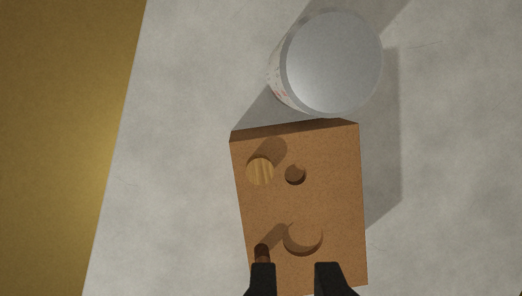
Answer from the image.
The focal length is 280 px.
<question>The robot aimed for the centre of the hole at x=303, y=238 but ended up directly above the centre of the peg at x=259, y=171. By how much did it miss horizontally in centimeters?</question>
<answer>8 cm</answer>
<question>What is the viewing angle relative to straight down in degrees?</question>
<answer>13°</answer>
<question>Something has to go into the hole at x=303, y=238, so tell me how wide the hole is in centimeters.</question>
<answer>4 cm</answer>
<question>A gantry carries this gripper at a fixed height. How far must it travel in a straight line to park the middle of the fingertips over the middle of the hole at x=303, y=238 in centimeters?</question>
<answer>8 cm</answer>
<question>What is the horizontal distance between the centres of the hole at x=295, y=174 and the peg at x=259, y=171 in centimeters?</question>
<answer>3 cm</answer>
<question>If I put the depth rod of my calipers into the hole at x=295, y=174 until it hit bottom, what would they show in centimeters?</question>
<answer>1 cm</answer>
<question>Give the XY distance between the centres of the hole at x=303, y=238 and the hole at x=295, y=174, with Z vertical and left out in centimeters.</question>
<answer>6 cm</answer>
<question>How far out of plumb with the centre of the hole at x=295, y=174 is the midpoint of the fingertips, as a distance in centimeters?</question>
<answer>3 cm</answer>
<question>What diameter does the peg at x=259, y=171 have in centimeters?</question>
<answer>2 cm</answer>
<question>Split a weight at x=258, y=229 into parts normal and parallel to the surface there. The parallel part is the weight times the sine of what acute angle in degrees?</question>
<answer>0°</answer>
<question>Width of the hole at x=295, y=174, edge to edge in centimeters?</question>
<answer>2 cm</answer>
